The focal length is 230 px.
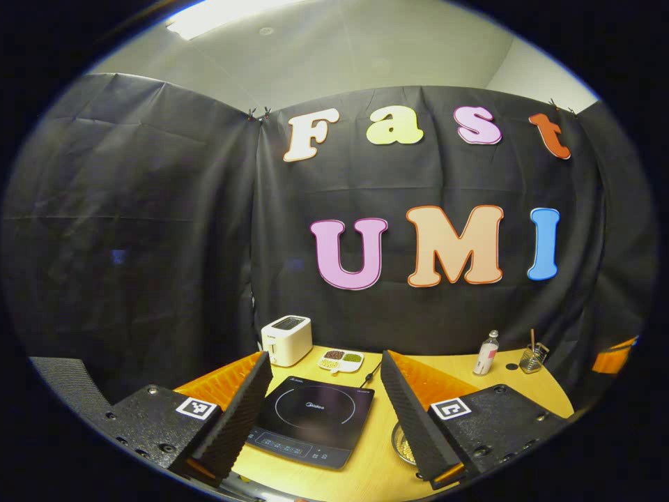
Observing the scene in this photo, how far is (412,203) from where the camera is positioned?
740 mm

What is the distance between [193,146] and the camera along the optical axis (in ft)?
2.284

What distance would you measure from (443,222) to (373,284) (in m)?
0.361

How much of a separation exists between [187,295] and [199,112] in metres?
0.918

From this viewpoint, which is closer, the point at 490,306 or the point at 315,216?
the point at 490,306

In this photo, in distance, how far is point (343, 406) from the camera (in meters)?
0.426

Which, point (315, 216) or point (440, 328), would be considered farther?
point (315, 216)

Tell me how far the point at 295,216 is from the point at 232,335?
669 mm

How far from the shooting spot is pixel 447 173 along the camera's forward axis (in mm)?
687

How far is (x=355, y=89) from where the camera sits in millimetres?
865

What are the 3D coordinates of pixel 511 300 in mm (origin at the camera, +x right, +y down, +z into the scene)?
(674, 208, 627)

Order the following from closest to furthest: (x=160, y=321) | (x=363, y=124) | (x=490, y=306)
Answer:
(x=160, y=321), (x=490, y=306), (x=363, y=124)

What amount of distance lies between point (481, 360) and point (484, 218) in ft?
1.762

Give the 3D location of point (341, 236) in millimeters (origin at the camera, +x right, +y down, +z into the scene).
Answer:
(26, -66, 860)

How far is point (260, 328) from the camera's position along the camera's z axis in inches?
39.67

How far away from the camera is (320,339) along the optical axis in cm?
90.3

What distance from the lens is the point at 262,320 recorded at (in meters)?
1.005

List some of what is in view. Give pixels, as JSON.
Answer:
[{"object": "pot", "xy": [402, 444]}, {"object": "black induction cooktop", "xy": [313, 425]}]
